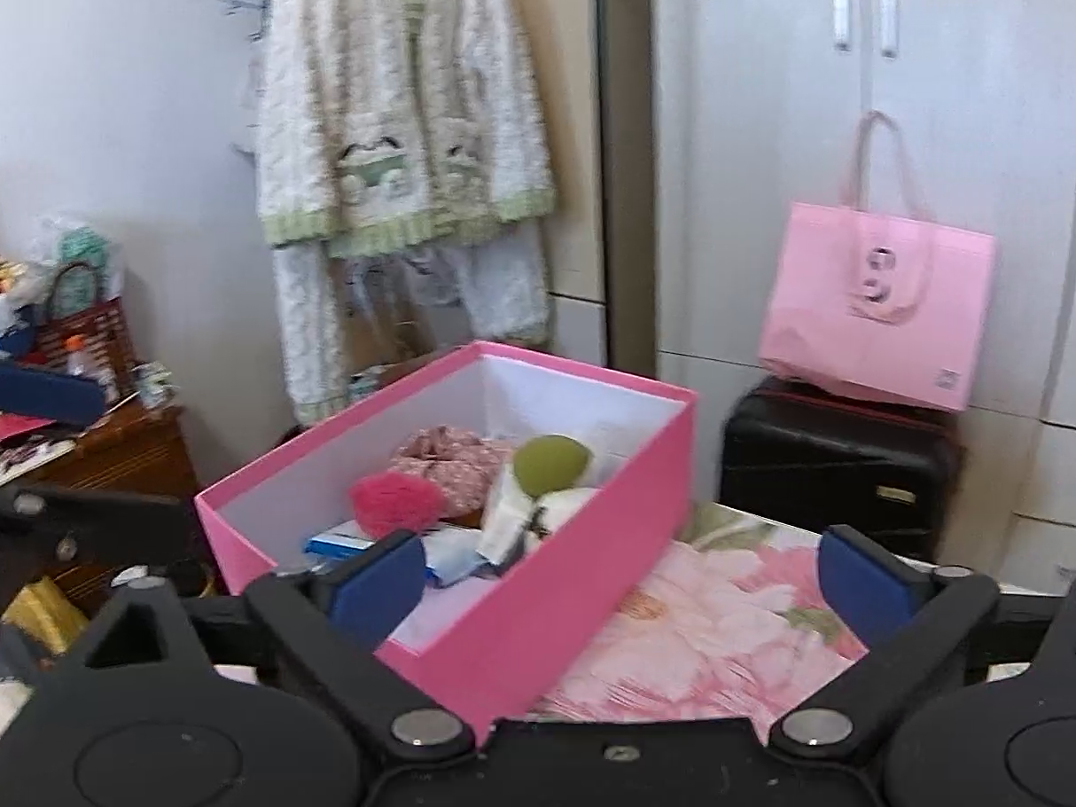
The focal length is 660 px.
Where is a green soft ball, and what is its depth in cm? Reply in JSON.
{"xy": [548, 465], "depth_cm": 42.2}
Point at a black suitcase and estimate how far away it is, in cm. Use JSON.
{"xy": [814, 461], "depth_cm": 90.4}
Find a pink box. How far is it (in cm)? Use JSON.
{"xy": [513, 641], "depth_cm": 31.2}
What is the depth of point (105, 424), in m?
0.945
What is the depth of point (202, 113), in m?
1.220
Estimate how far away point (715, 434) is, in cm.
123.8
